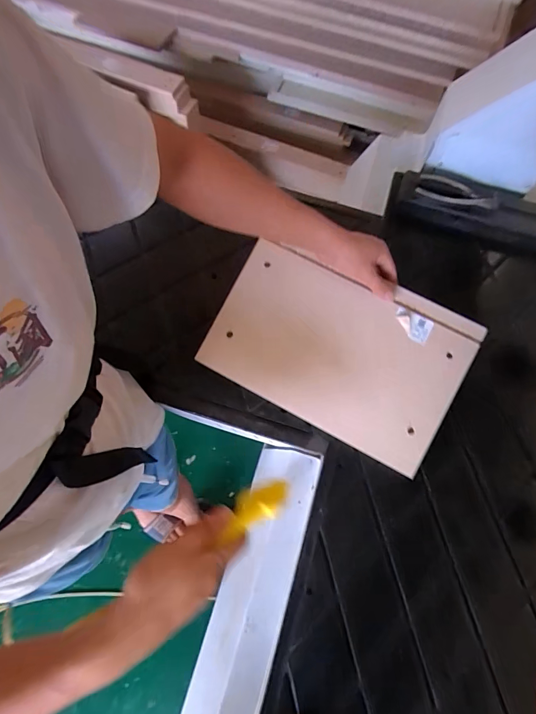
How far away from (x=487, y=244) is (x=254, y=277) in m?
0.488

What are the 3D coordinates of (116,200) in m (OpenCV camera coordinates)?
(-0.144, -0.149, 0.349)

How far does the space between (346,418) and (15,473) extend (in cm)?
43.9

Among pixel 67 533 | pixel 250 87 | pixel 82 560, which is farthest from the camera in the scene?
pixel 250 87

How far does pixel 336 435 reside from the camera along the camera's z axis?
1.940 feet

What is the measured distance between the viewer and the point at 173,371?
618 millimetres

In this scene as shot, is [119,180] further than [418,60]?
No

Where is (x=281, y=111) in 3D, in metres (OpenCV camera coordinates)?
(0.055, -0.978, 1.466)

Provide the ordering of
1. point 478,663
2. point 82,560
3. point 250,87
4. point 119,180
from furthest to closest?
point 250,87 > point 82,560 > point 478,663 > point 119,180

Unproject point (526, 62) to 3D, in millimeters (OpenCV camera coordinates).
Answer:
(471, -538, 672)

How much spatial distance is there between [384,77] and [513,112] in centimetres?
86.2

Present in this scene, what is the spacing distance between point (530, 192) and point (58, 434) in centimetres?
92.5

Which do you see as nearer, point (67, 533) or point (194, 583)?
point (194, 583)

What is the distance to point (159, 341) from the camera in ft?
2.090

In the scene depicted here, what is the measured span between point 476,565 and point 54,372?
0.654 meters

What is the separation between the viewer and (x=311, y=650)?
0.515m

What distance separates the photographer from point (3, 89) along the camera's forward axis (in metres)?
0.218

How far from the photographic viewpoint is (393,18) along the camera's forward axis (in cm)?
109.5

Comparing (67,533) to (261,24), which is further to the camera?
(261,24)

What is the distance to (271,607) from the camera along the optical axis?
1.822ft

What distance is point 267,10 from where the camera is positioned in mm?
1128

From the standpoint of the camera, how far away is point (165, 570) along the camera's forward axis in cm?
32.9

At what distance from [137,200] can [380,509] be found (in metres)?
0.533
